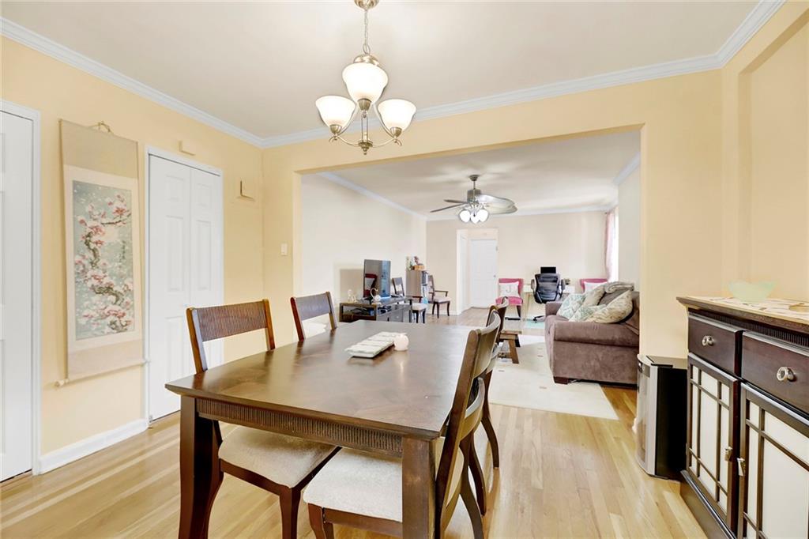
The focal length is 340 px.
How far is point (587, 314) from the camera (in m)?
3.729
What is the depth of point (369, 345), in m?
1.639
